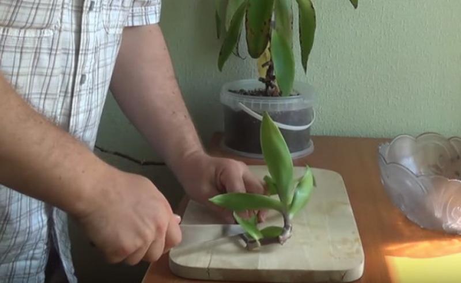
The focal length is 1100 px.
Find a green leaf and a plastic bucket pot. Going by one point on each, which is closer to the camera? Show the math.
Green leaf: at (276, 157), depth ≈ 159.7 cm
Plastic bucket pot: at (278, 110), depth ≈ 193.0 cm
Depths: 159.7 < 193.0
Answer: green leaf
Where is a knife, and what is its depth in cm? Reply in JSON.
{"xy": [207, 232], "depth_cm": 157.0}
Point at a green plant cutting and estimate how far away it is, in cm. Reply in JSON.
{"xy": [278, 191], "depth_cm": 160.8}
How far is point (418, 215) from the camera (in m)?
1.663
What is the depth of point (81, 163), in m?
1.407
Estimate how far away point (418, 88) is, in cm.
205.7
